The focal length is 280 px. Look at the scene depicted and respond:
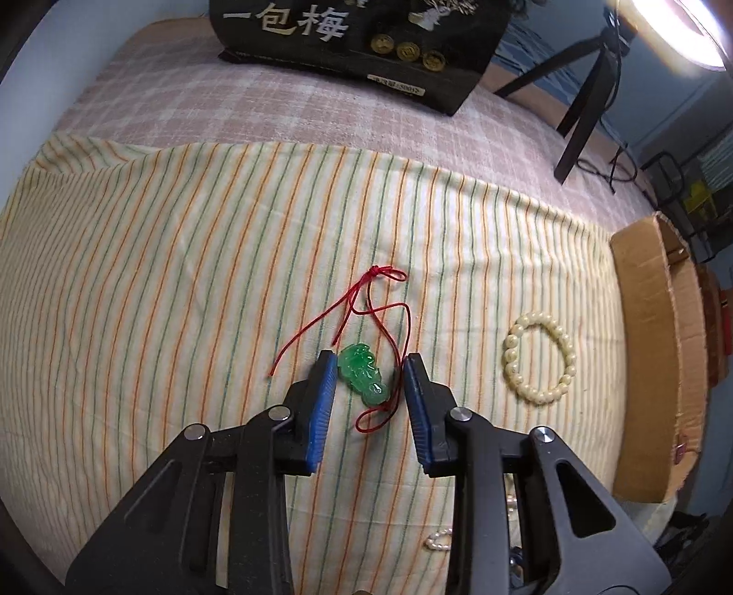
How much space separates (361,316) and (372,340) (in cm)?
1.2

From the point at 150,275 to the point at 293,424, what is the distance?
101 millimetres

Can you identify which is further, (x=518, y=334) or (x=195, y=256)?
(x=518, y=334)

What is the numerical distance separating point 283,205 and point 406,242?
0.065 metres

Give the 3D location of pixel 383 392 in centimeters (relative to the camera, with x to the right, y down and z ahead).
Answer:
(0.7, 4.6, 11.8)

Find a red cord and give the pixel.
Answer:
(374, 271)

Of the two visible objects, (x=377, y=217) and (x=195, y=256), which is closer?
(x=195, y=256)

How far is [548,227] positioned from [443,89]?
0.131m

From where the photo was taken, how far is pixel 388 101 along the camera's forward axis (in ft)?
0.591

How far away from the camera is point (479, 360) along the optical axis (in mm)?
133

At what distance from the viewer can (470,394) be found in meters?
0.126

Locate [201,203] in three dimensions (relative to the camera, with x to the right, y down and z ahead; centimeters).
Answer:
(-8.5, -4.4, 12.3)

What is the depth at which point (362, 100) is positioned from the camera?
174 mm

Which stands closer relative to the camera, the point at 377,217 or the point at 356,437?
the point at 356,437

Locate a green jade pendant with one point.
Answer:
(364,373)

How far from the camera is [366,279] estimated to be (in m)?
0.132

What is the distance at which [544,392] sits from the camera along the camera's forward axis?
13.3cm

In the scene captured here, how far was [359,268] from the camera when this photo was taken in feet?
0.435

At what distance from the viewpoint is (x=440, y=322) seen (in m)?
0.134
